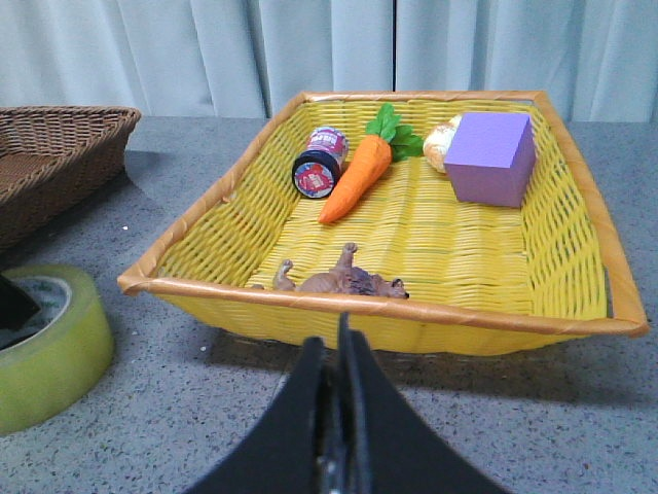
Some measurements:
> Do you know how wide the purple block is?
3.2 inches.
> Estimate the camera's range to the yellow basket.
15.2 inches.
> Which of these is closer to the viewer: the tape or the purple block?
The tape.
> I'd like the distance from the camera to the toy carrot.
22.2 inches.
